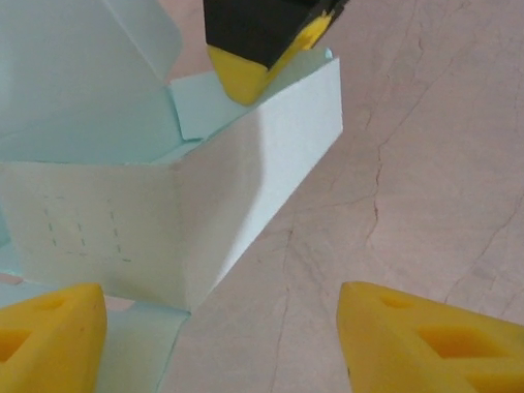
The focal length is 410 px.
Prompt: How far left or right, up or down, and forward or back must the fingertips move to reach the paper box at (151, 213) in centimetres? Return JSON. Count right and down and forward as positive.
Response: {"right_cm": -1.7, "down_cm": -1.6, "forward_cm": 1.4}

